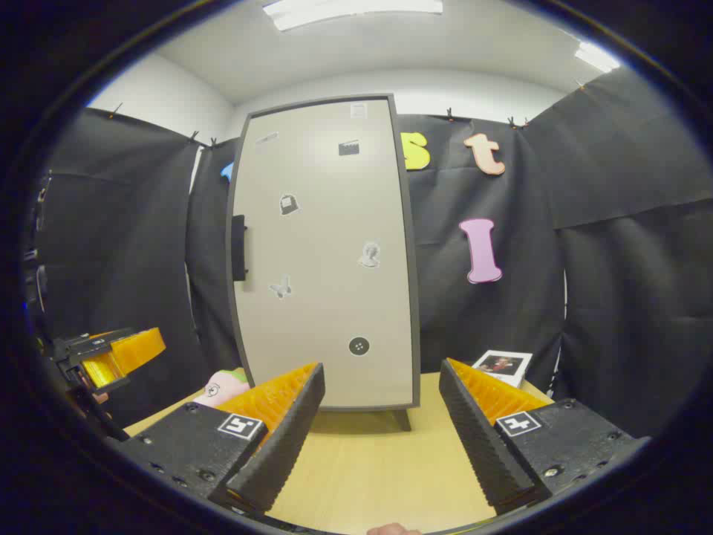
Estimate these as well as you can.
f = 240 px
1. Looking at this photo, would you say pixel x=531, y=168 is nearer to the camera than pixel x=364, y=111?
no
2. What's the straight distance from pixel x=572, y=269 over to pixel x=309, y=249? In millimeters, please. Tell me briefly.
891 mm or so.
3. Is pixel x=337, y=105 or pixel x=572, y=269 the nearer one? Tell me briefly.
Should be pixel x=337, y=105.
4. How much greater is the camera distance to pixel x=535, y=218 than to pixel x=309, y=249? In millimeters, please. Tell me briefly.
Approximately 302 mm.
